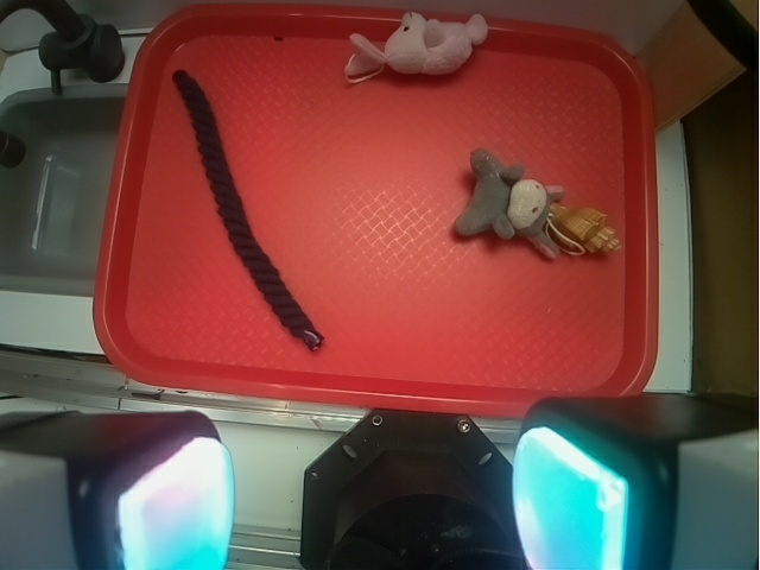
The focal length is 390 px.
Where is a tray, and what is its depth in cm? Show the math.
Pixel: (380, 380)
Opposite edges: (111, 187), (657, 232)
Size in pixels = √((657 − 111)² + (232 − 187)²) = 548 px
True size ≈ 41.8 cm
Distance = focal length × true size ÷ size in pixels = 390 × 41.8 ÷ 548 = 29.7 cm
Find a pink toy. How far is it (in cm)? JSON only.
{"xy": [416, 45], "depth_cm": 27.9}
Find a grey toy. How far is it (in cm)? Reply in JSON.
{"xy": [505, 206], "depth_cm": 27.3}
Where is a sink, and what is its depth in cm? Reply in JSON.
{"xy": [48, 191], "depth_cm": 32.0}
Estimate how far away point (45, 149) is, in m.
0.324
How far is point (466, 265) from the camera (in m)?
0.294
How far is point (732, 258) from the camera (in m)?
0.264
